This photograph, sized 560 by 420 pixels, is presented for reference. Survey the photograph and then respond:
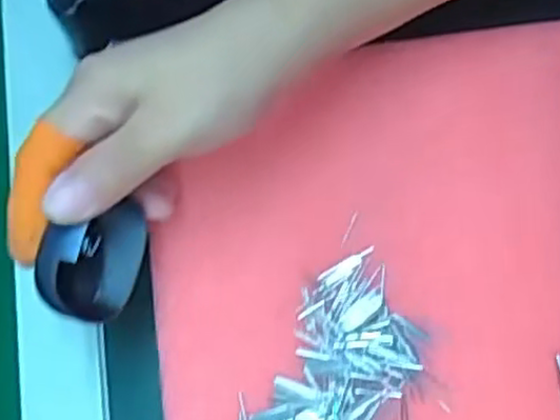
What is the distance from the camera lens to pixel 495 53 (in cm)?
38.2

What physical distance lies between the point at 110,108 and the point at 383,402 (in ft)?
0.582

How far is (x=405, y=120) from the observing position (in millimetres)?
373

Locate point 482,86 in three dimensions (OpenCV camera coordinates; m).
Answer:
(0.105, -0.063, 0.376)

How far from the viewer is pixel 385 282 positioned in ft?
1.168

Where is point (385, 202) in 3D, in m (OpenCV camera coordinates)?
(0.054, -0.003, 0.366)

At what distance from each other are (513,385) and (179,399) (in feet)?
0.523

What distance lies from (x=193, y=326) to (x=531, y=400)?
16.5cm

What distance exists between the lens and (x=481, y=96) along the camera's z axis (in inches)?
14.78

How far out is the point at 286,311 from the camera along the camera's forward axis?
35.7 cm

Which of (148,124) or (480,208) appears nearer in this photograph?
(148,124)

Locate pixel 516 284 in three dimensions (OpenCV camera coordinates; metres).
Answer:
(0.117, 0.037, 0.350)

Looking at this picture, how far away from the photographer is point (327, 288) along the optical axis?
358mm

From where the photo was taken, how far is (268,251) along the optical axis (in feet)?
1.193

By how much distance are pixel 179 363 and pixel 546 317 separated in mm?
180

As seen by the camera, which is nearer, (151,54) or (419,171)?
(151,54)

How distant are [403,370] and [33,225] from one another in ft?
0.577

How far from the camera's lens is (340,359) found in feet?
1.134

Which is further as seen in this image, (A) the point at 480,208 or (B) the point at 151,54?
(A) the point at 480,208

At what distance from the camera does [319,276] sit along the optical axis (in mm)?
361

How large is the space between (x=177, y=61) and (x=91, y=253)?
8.5cm
